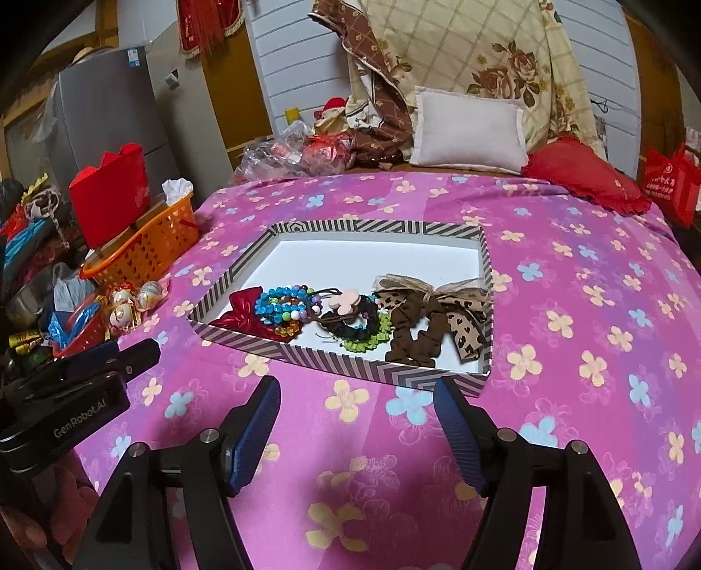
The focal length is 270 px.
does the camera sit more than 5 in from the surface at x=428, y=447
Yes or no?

yes

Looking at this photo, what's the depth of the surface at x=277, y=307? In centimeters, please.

28.2

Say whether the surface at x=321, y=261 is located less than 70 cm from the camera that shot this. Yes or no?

yes

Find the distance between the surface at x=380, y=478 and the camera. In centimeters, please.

17.2

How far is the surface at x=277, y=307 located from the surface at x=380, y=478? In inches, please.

7.7

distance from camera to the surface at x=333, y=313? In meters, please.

0.286

